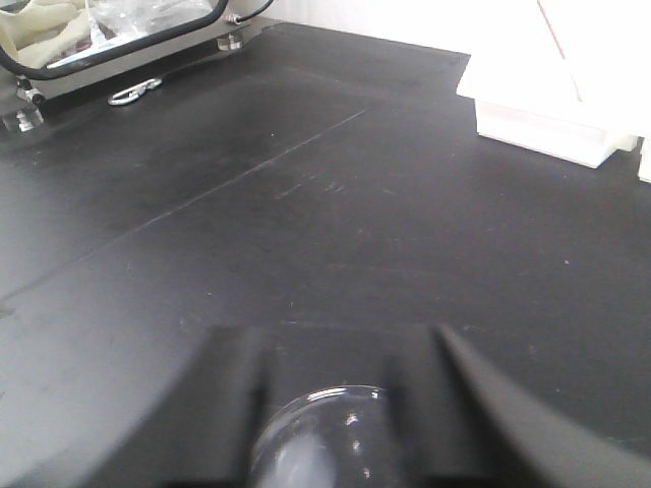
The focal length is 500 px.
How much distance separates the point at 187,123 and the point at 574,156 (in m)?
0.47

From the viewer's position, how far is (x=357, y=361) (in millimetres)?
322

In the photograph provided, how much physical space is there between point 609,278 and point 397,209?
174 millimetres

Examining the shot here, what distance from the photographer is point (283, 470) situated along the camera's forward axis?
245mm

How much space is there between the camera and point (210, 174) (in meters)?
0.55

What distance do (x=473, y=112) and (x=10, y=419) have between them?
21.17 inches

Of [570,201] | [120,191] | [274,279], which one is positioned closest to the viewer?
[274,279]

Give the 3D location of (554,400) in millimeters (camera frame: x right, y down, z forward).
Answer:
(130, 97, 288)

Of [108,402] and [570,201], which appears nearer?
[108,402]

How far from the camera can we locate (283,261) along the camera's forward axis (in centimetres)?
41.2

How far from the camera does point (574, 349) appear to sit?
1.033 ft

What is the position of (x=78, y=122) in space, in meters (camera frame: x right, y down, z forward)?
(-0.350, -0.151, 0.716)

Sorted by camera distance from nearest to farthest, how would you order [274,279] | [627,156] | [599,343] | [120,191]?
1. [599,343]
2. [274,279]
3. [627,156]
4. [120,191]

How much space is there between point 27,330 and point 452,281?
32.0 cm

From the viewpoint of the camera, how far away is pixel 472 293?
361mm

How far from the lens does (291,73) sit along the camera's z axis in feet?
2.57

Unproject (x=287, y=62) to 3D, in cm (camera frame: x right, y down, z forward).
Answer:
(-6.4, -27.5, 83.1)

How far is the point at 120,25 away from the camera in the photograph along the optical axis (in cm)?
77.4

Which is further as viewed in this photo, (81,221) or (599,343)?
(81,221)

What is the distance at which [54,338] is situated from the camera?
0.37 m

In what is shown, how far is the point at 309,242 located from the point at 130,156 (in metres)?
0.30

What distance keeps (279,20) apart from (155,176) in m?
0.61

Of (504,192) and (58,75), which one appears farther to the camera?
(58,75)
